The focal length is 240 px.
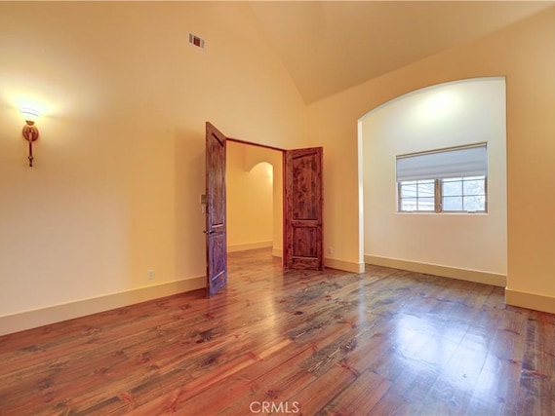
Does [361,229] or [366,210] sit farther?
[366,210]

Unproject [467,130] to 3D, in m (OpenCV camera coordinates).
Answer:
(3.12, -1.28, 3.95)

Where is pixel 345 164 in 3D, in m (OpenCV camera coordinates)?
(1.30, -0.83, 4.58)

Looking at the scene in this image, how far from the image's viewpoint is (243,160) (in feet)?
23.5

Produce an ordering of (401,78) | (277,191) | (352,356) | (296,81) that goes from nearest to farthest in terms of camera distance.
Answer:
(352,356) → (401,78) → (296,81) → (277,191)

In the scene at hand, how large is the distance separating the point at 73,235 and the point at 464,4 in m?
5.23

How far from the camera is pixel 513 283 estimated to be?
9.45 ft

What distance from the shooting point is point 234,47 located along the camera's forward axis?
13.4ft

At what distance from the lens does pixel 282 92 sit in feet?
15.9

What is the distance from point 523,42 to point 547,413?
364cm

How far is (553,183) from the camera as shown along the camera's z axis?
2634mm

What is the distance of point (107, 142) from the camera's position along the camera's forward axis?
2.92 metres

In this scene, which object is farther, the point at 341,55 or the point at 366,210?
the point at 366,210

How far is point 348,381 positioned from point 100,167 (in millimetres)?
3284

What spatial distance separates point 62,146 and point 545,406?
4487 mm

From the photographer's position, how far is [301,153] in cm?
491

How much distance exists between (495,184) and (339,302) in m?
3.09

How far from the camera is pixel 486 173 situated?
3830 millimetres

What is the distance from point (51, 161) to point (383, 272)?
5.05 m

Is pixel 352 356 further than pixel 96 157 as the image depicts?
No

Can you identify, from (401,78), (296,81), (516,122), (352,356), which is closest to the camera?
(352,356)

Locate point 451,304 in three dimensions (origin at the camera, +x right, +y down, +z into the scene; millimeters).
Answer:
(2140, 1186, 2968)

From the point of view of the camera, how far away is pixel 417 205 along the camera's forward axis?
466 cm
